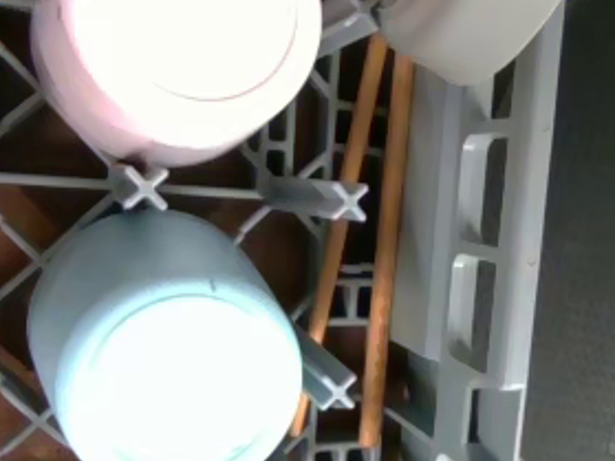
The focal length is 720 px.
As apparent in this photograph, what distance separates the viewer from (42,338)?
19.1cm

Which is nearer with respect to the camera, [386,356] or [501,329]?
[501,329]

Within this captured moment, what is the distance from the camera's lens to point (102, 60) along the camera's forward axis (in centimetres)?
16.8

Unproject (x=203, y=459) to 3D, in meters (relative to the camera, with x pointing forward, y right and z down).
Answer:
(0.175, -0.024, 0.055)

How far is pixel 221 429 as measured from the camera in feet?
0.57

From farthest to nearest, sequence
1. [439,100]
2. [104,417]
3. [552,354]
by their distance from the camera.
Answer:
[552,354], [439,100], [104,417]

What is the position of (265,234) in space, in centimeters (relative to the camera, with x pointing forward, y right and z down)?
(28.7, -1.5, 0.2)

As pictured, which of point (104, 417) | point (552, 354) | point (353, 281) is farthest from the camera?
point (552, 354)

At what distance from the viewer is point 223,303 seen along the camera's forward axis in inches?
6.87

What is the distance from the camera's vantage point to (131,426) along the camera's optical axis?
0.557 ft

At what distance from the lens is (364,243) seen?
29.2 cm

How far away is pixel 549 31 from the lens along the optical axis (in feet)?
0.66

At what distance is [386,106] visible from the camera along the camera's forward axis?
0.927 feet

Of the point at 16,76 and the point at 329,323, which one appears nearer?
the point at 16,76

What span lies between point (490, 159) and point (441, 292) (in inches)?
1.93

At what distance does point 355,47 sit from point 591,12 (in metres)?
0.12

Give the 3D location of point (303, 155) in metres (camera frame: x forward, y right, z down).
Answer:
(0.279, -0.001, -0.028)

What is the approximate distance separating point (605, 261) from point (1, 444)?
0.27 meters

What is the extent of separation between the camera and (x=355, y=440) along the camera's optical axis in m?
0.29

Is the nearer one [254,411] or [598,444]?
[254,411]

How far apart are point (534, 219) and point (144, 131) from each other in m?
0.11

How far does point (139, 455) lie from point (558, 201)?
0.743 ft

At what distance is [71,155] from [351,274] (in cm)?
10.8
